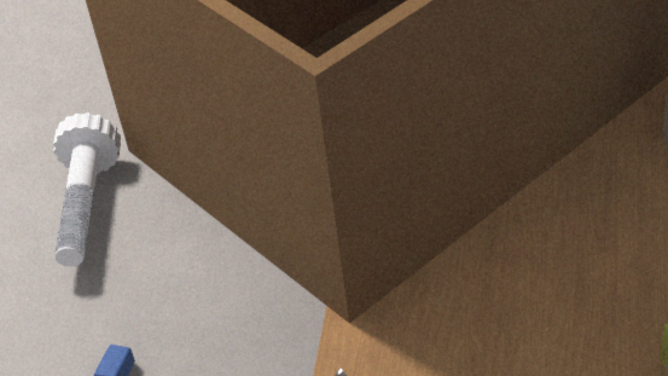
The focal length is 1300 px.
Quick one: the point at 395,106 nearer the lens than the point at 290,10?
yes

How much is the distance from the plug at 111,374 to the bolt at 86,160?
0.151 m

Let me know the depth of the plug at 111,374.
0.665 m

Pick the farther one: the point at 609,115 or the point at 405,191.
the point at 609,115

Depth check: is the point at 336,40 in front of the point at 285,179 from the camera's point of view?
no

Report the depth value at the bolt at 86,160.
0.763 m

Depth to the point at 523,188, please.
0.748 m

